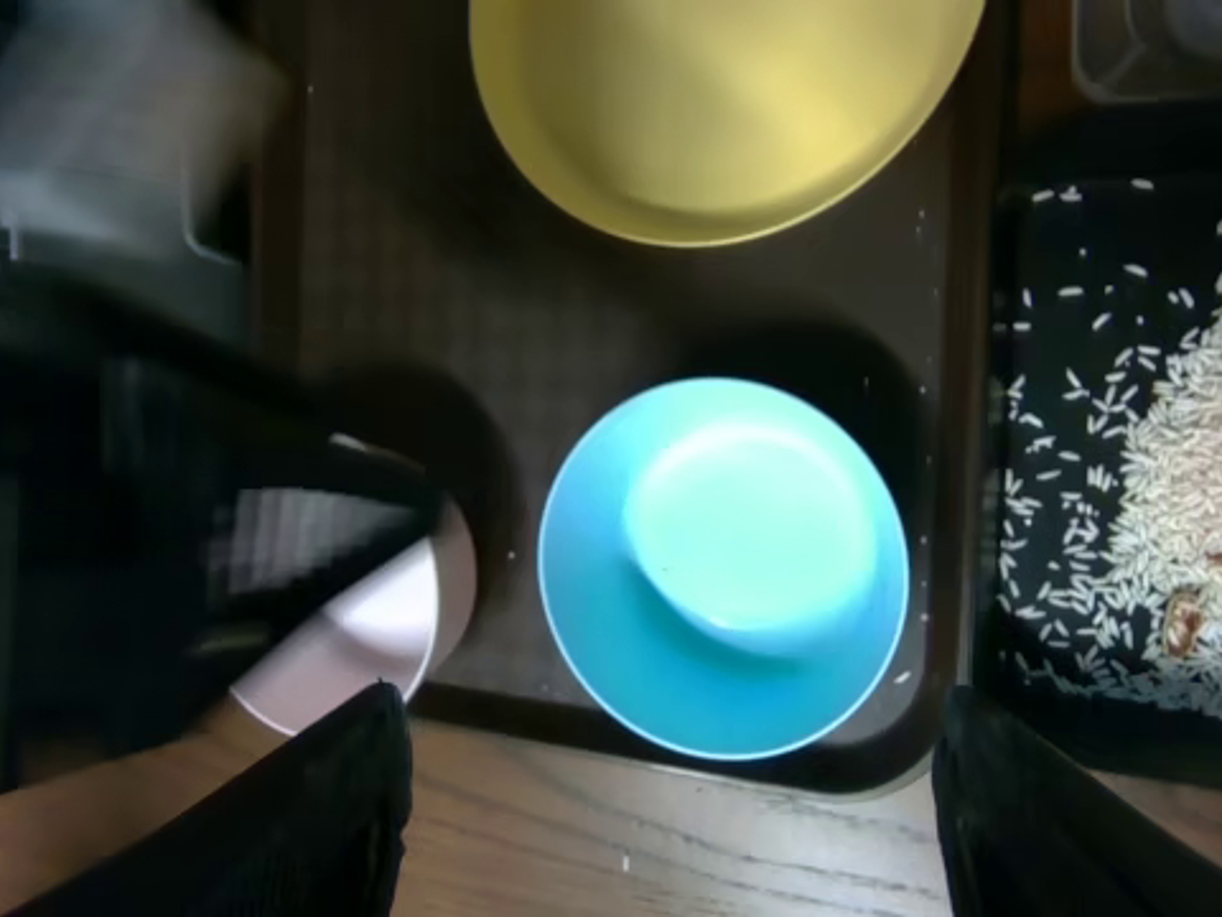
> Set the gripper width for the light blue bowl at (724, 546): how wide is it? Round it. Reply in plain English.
About 5 in across.
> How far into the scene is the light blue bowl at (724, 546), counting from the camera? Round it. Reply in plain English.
I'd say 12 in.
